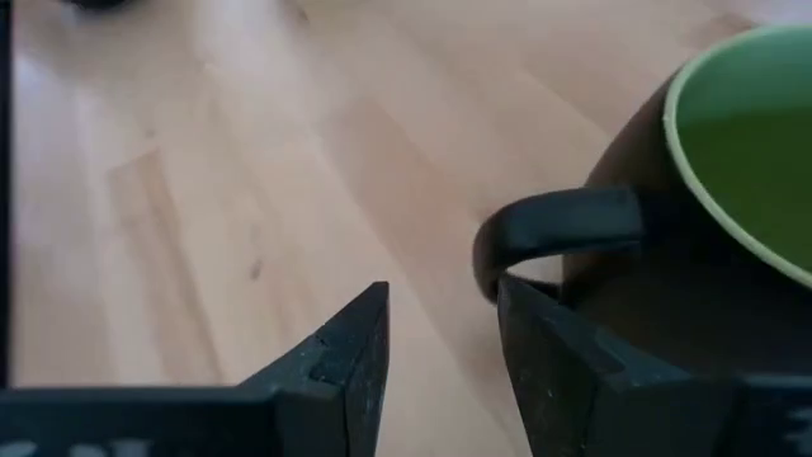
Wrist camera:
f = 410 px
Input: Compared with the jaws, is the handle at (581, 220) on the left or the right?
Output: right
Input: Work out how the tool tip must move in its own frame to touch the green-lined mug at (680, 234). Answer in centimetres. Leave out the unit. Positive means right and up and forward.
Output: [+5.0, +2.3, -1.1]
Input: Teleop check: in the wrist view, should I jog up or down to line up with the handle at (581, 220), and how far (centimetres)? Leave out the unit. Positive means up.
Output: +2.4
